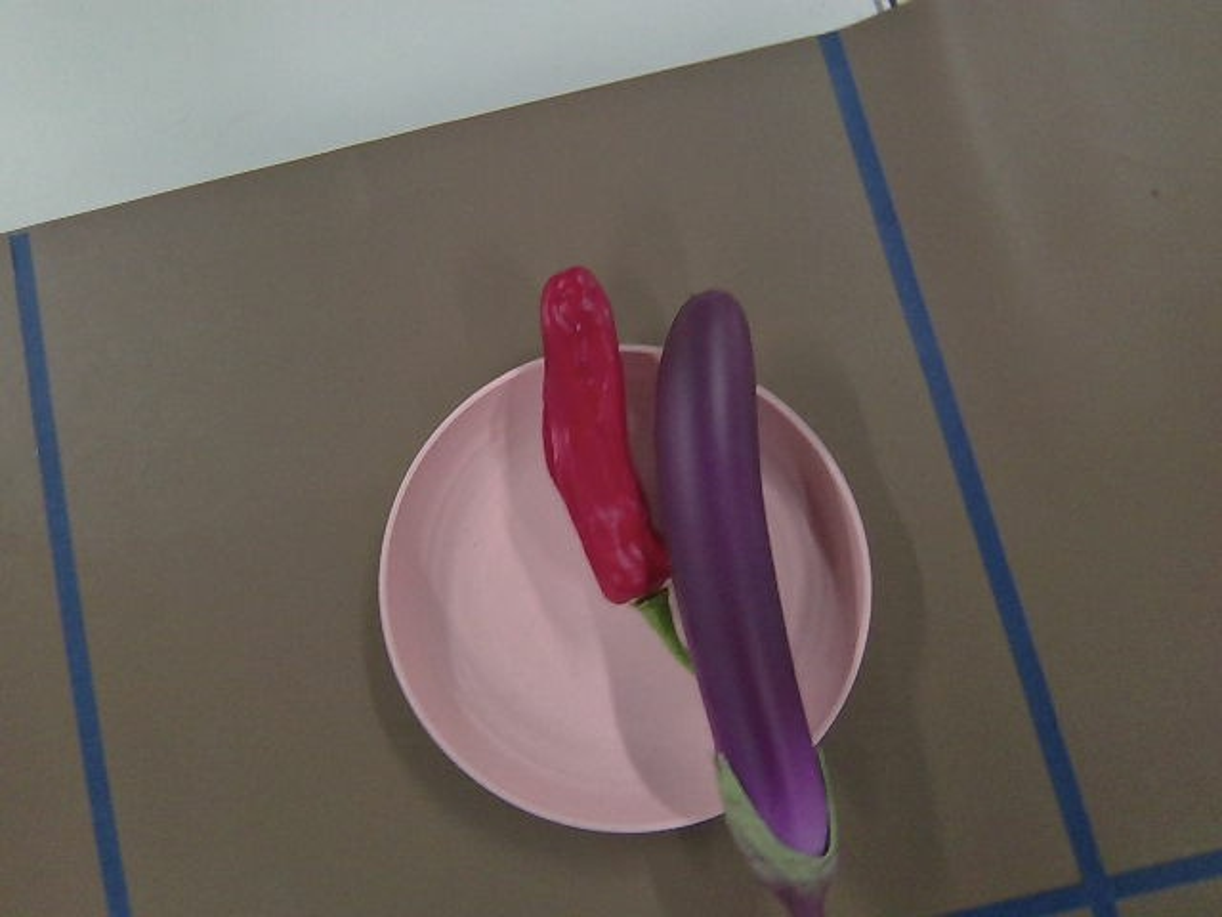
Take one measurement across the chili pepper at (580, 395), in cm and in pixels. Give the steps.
True span ≈ 13.2 cm
Edges: (553, 275), (628, 601)
Apparent span = √((628 - 553)² + (601 - 275)²) = 335 px
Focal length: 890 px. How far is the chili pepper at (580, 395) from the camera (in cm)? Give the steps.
Depth = focal length · true span / apparent span = 890 · 13.2 / 335 = 35.1 cm
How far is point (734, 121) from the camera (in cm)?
41.8
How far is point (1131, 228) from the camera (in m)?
0.399
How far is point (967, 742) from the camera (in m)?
0.372
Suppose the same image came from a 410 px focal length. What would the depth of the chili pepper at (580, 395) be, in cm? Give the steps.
Depth = focal length · true span / apparent span = 410 · 13.2 / 335 = 16.2 cm
